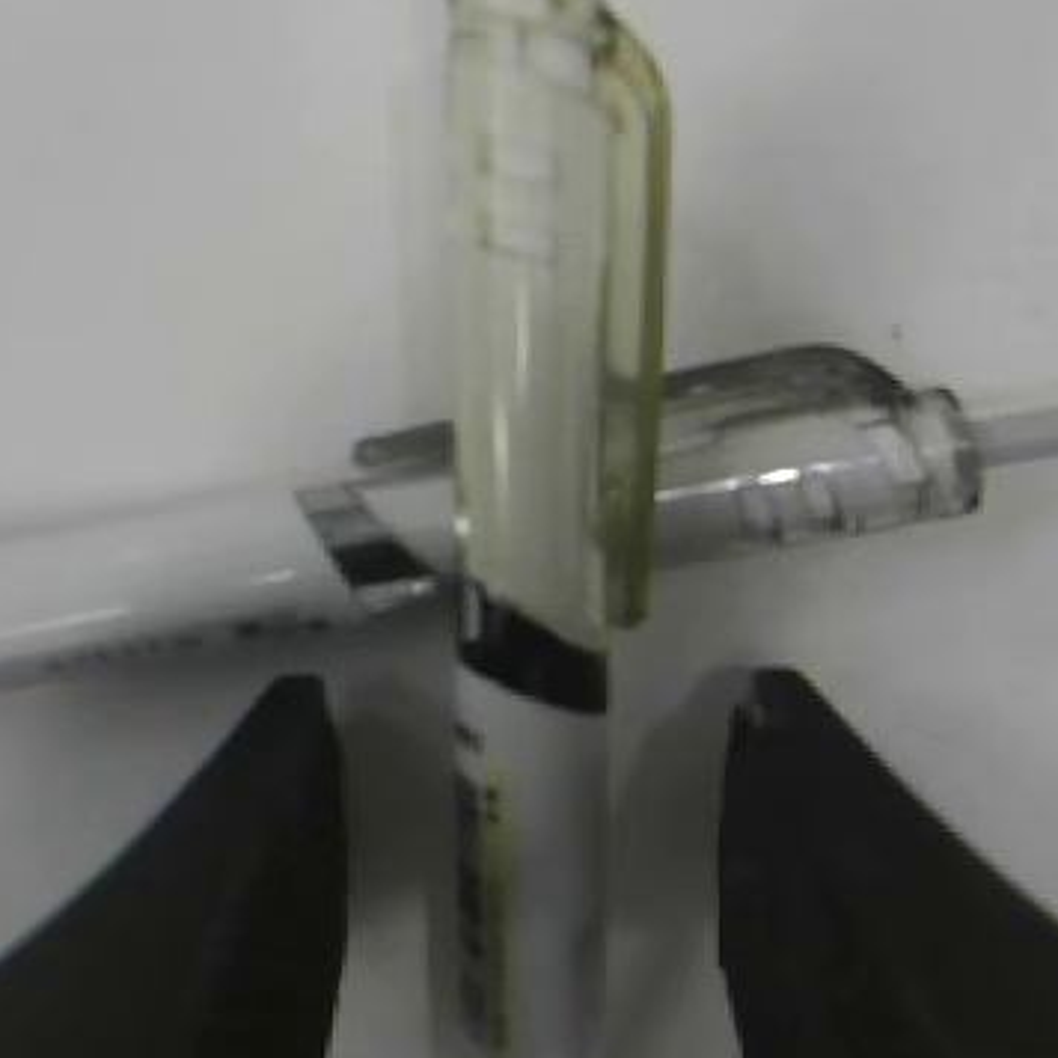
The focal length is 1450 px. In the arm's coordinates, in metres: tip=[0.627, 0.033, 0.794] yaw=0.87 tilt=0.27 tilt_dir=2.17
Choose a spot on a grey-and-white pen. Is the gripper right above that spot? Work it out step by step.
Grey-and-white pen: at (120, 598)
Spot straight below the gripper: (526, 715)
Gap right in the image: about -0.032 m
Gap up in the image: about 0.013 m
Image right, in the arm's axes = (cos(yaw), sin(yaw)) = (cos(0.87), sin(0.87)) = (0.645, 0.764)
Image up, in the arm's axes = (-sin(yaw), cos(yaw)) = (-0.764, 0.645)
Move = gap right * image right + gap up * image up = -0.032 * (0.645, 0.764) + 0.013 * (-0.764, 0.645) = (-0.031, -0.016) m
Target = tip + move = (0.627, 0.033) + (-0.031, -0.016) = (0.596, 0.017) m
Length of the move = sqrt((-0.031)^2 + (-0.016)^2) = 0.035 m
Lined up (within 0.02 m)? 0.035 >= 0.02, so no
